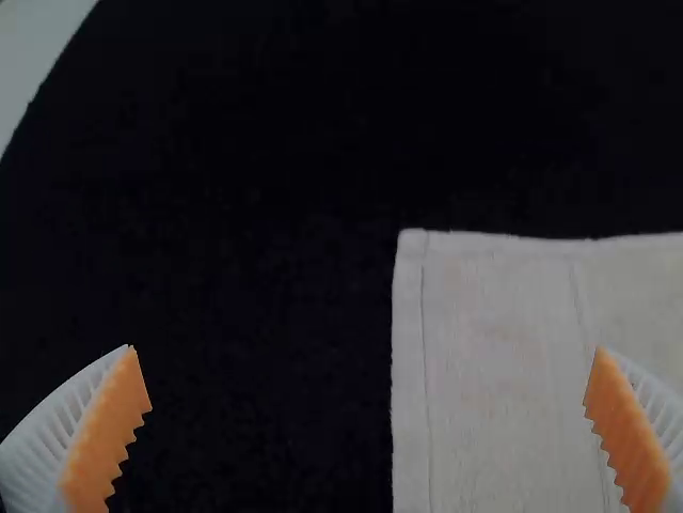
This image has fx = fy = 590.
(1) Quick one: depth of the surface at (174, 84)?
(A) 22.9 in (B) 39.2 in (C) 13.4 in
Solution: C
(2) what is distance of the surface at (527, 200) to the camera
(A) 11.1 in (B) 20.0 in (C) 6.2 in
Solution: A
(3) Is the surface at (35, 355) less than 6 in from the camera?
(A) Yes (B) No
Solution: B
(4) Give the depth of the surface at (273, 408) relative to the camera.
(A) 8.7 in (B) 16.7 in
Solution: A
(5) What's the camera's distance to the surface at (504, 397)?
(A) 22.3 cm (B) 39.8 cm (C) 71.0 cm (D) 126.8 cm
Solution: A
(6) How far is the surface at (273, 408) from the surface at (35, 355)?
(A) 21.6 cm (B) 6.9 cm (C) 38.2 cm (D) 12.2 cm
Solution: D
